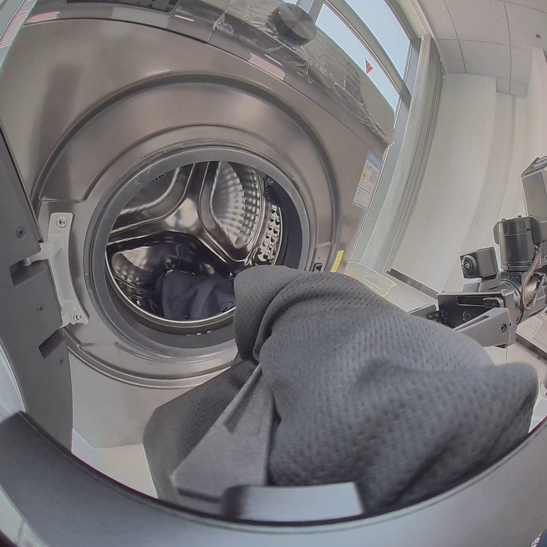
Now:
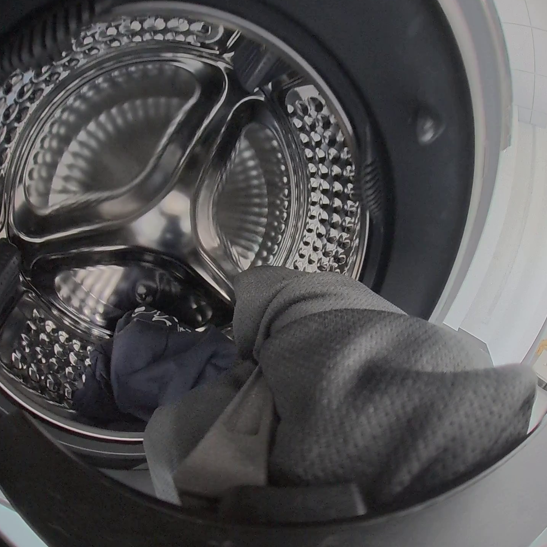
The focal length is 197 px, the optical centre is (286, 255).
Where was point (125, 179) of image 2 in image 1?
[156, 196]
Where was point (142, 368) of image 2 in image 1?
[179, 294]
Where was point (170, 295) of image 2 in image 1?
[186, 263]
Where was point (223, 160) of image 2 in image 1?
[212, 177]
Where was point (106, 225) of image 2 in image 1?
[149, 222]
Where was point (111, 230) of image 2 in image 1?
[152, 224]
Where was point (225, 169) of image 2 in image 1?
[213, 182]
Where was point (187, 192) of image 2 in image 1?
[193, 198]
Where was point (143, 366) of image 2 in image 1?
[180, 293]
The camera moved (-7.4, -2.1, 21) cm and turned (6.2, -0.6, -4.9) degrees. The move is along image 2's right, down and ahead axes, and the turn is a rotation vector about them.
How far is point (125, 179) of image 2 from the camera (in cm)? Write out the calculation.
Match in image 1: (156, 196)
Lens distortion: too large to triangulate
Estimated depth: about 20.1 cm
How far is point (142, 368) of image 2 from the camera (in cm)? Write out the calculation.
Match in image 1: (179, 294)
Lens distortion: too large to triangulate
Estimated depth: about 17.2 cm
